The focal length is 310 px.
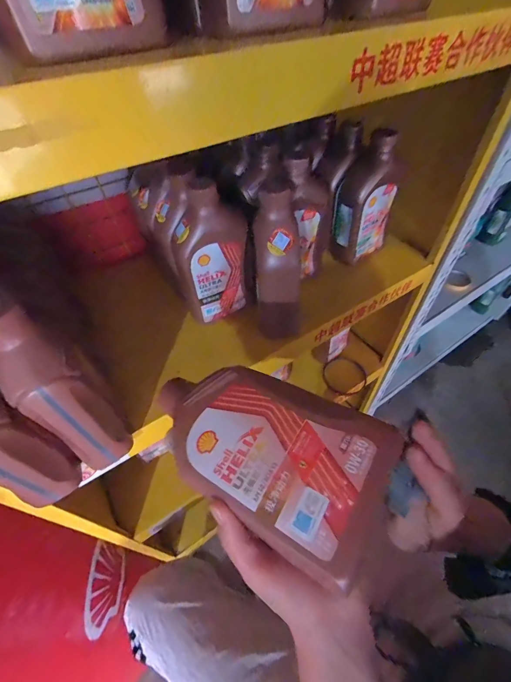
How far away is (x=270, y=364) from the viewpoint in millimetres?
871

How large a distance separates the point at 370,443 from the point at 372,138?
50.5 cm

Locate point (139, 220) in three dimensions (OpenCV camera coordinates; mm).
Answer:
(-219, -227, 575)

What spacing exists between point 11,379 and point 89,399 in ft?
0.223

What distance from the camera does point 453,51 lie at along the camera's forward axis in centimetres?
30.4

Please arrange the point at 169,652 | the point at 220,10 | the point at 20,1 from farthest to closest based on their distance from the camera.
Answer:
the point at 169,652 > the point at 220,10 > the point at 20,1

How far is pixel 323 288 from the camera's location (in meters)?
0.738

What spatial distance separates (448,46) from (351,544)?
441 millimetres

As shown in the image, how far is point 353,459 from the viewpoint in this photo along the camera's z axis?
20.6 centimetres

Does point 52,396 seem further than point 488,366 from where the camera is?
No

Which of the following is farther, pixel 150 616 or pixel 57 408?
pixel 150 616

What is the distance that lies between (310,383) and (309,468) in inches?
26.49

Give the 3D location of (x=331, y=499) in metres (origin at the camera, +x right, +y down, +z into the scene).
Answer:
(0.048, 0.100, 0.194)

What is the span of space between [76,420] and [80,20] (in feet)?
1.016

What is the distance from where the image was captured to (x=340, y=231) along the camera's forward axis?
583 mm

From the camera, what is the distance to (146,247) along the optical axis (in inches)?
23.35

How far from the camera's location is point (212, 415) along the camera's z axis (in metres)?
0.258

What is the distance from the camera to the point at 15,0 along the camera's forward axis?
0.186 metres

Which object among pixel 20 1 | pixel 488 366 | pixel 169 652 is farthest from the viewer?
pixel 488 366

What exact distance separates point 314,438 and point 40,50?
323mm

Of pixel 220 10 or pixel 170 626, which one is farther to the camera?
pixel 170 626

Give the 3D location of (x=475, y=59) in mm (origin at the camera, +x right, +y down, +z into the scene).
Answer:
(238, -305, 331)

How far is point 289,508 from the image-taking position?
198 millimetres
